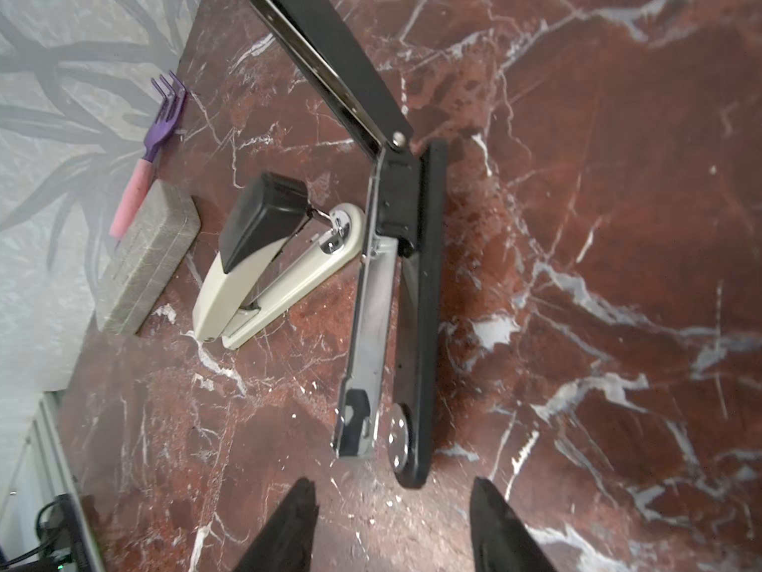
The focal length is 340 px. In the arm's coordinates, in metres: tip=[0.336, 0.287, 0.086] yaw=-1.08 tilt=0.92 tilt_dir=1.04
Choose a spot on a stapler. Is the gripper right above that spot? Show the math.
Stapler: pixel (272, 210)
Going straight down, the gripper lands at: (479, 458)
Error right in the image ~ -0.077 m
Error up in the image ~ 0.113 m
Image right, in the arm's axes = (cos(yaw), sin(yaw)) = (cos(-1.08), sin(-1.08)) = (0.471, -0.882)
Image up, in the arm's axes = (-sin(yaw), cos(yaw)) = (0.882, 0.471)
Move = error right * image right + error up * image up = -0.077 * (0.471, -0.882) + 0.113 * (0.882, 0.471) = (0.063, 0.121) m
New position = tip + move = (0.336, 0.287) + (0.063, 0.121) = (0.399, 0.408) m
Distance to move = sqrt(0.063**2 + 0.121**2) = 0.136 m
Lined up (within 0.02 m)? 0.136 >= 0.02, so no
